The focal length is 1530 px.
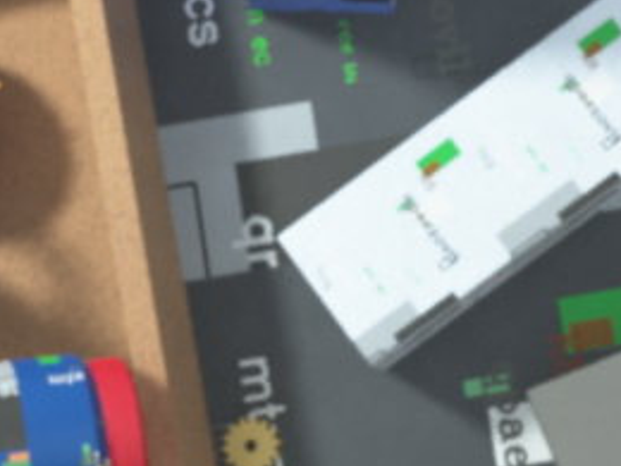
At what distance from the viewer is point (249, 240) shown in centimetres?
73.3

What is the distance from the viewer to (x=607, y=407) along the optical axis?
0.634m

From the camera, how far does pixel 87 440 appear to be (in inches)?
23.66

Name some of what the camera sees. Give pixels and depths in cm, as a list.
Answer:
- gear [244,450]: 70.7 cm

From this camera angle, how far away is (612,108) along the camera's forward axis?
0.646 m

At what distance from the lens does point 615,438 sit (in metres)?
0.632
